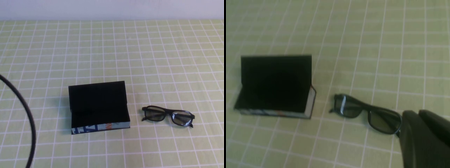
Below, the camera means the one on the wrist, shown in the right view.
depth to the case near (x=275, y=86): 45.5 centimetres
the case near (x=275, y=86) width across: 16.1 centimetres
